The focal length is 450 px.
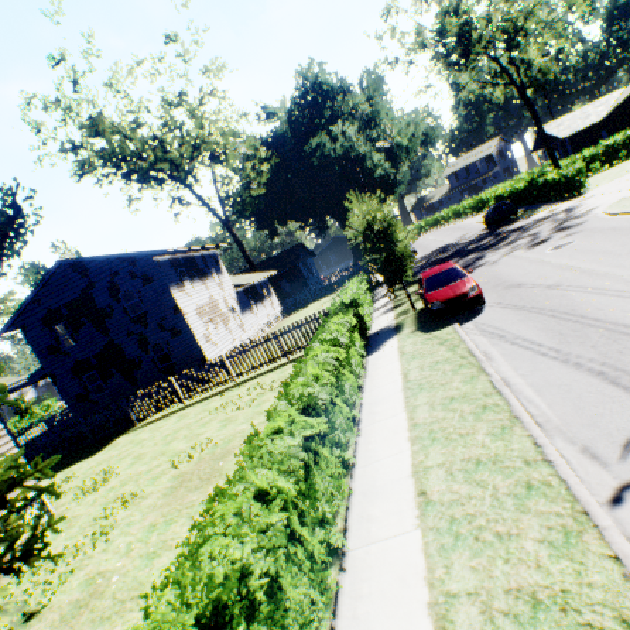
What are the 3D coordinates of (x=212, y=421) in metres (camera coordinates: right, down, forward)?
(-3.96, 4.19, 17.69)

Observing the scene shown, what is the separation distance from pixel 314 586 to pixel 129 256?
2522cm

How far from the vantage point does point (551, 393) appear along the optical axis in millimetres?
7805

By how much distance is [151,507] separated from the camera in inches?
460

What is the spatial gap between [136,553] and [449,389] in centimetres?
755

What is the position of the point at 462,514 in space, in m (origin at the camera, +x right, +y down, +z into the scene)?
(1.94, 2.63, 5.70)

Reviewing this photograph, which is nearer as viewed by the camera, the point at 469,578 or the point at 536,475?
the point at 469,578

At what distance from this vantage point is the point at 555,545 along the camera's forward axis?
4550 millimetres

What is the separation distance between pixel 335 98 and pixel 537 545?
66013mm

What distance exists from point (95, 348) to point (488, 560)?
2875 cm

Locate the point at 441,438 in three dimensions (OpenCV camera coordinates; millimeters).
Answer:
(2273, 2223, 7870)

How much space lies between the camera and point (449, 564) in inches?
197

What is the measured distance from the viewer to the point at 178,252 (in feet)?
96.9

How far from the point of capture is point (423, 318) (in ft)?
57.4

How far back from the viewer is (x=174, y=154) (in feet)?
166

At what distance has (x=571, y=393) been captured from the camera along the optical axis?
7492 millimetres

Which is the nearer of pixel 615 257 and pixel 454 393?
pixel 454 393

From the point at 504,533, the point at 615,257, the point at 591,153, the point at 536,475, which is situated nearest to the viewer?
the point at 504,533

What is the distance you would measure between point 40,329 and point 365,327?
21.8 meters

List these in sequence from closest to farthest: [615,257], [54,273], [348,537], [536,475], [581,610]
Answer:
[581,610], [536,475], [348,537], [615,257], [54,273]

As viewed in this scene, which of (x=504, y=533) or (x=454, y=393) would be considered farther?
(x=454, y=393)

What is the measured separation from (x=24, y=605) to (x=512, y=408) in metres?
9.95

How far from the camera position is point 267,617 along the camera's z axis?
3.94m
